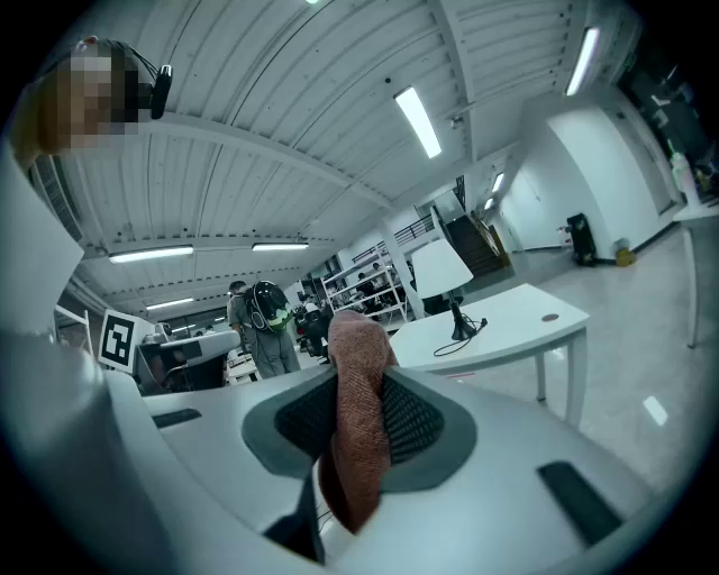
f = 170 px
<question>Taking 0.8 m as the threshold, is the spot at 351,126 beyond it from the camera? (Y/N)</question>
<answer>Y</answer>
<question>Which is nearest the camera out of the spot at 339,213 and the spot at 266,207?</question>
<answer>the spot at 266,207</answer>
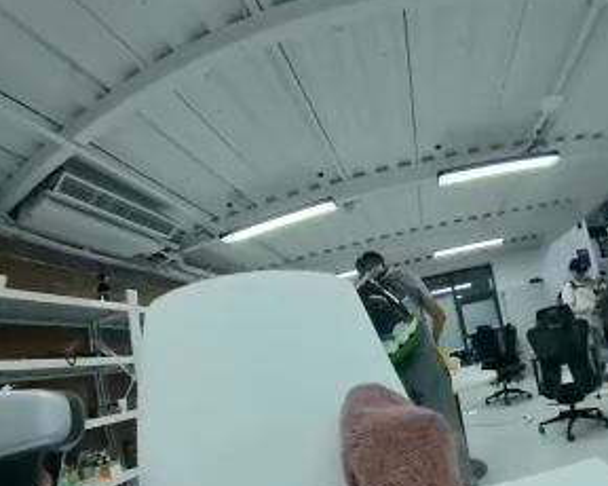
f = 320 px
<question>Taking 4.2 m as the threshold, is the spot at 587,423 beyond it from the camera? (Y/N)</question>
<answer>N</answer>
<question>Which is nearest the camera out of the spot at 448,277 and the spot at 575,453?</question>
<answer>the spot at 575,453</answer>
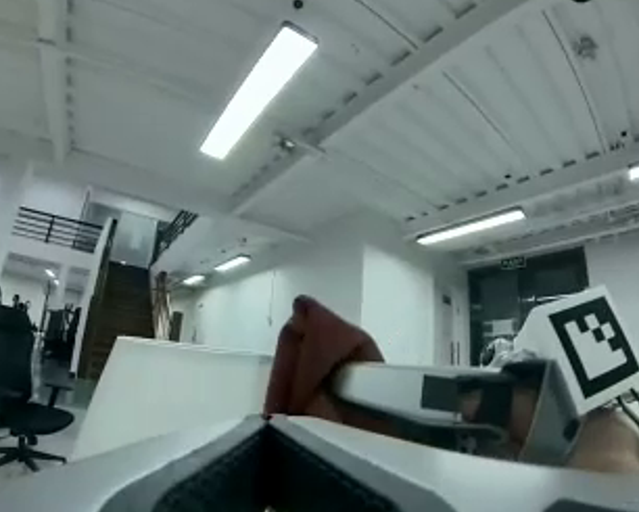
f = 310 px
<question>Taking 2 m as the threshold, is the spot at 310,184 beyond it from the camera? (Y/N)</question>
<answer>Y</answer>
<question>Which is nearest the camera out of the spot at 191,67 and the spot at 191,138?</question>
<answer>the spot at 191,67</answer>
